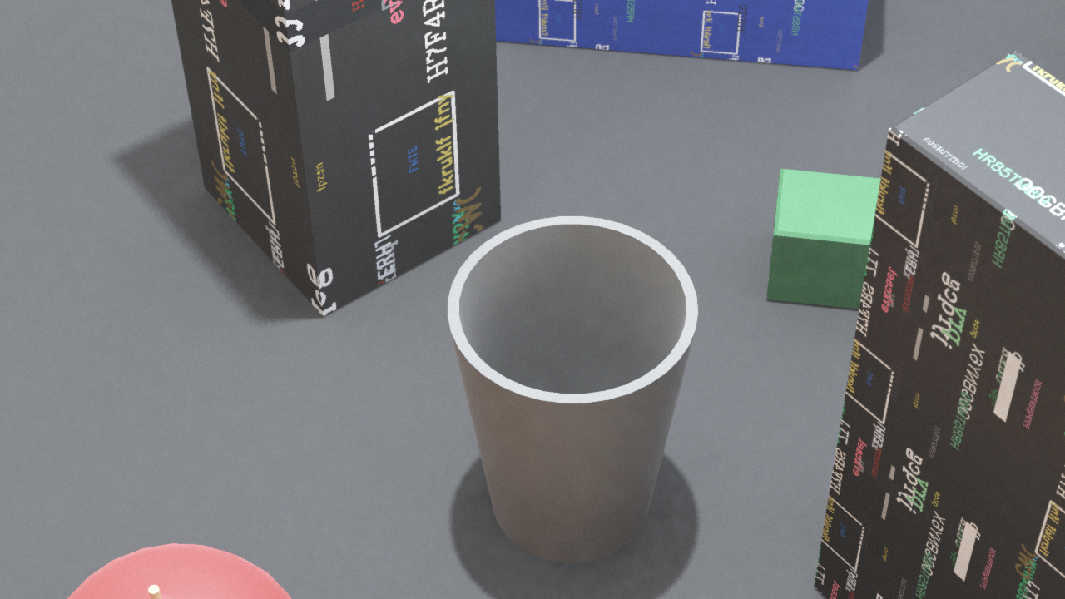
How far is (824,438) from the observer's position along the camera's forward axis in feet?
2.031

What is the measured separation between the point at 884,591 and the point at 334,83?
0.682ft

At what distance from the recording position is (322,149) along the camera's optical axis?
603mm

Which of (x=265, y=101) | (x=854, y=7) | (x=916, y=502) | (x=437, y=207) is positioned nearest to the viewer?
(x=916, y=502)

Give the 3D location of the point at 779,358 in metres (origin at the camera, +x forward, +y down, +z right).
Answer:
(0.640, 0.018, 0.076)

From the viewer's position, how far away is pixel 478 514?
0.601 metres

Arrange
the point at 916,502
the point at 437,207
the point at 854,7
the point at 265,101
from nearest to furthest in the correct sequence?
the point at 916,502, the point at 265,101, the point at 437,207, the point at 854,7

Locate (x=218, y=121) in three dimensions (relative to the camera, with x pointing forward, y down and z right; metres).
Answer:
(0.647, -0.056, -0.098)

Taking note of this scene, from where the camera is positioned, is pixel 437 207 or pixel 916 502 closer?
pixel 916 502

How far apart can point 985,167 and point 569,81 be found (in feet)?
0.979

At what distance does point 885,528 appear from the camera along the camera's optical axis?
0.536 m

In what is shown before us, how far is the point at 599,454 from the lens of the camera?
1.780 feet

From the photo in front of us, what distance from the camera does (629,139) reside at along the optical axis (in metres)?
0.705

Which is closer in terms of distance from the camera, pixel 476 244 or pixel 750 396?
pixel 750 396

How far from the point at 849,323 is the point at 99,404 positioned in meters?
0.232

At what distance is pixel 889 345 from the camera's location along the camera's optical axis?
49.3cm

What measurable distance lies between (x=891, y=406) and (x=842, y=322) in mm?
146

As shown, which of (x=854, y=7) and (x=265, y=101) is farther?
(x=854, y=7)

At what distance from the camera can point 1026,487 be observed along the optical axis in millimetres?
476

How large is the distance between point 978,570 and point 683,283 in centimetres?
10.6

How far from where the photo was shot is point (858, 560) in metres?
0.555

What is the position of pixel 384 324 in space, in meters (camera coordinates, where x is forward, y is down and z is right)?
(0.650, 0.008, -0.046)
